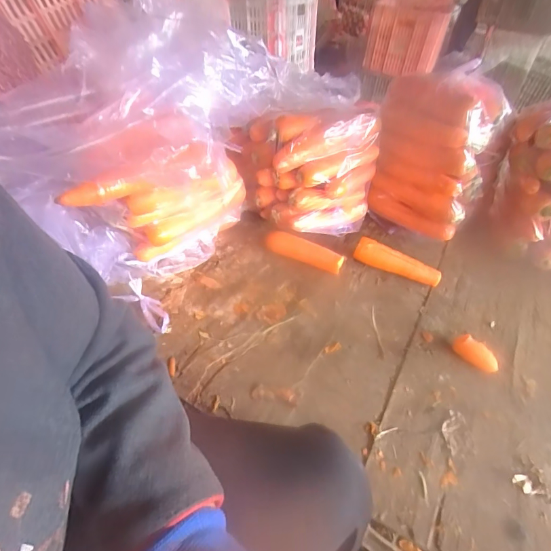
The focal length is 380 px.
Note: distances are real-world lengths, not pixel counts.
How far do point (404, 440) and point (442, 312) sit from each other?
277mm

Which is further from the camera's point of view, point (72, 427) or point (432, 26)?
point (432, 26)

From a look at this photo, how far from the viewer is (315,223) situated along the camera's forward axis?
796 millimetres

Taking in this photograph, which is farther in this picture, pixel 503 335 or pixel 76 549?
pixel 503 335

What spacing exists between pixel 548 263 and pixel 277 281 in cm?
55.7

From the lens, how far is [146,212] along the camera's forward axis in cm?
61.2

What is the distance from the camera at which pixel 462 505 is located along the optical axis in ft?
1.534

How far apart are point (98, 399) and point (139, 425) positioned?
0.037 metres

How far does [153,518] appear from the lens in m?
0.238

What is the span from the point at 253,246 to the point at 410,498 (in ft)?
1.704

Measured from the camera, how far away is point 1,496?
0.165 meters

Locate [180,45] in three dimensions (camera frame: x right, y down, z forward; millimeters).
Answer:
(-153, -371, 615)

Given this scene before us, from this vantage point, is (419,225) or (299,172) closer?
(299,172)

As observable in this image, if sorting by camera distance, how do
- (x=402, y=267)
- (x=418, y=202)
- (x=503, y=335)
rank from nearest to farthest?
1. (x=503, y=335)
2. (x=402, y=267)
3. (x=418, y=202)

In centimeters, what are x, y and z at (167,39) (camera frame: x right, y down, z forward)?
(-16.8, -36.9, 59.6)

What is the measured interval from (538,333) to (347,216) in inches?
16.65

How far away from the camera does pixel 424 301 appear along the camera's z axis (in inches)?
28.51

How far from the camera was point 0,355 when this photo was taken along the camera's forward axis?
17.6 cm

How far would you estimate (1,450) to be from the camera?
17.0 centimetres

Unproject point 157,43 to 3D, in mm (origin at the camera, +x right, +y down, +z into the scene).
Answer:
(-190, -371, 611)

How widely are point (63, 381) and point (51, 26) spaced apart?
2.775 ft

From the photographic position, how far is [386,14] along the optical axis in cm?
191.9

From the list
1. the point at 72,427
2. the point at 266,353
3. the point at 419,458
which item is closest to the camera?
the point at 72,427
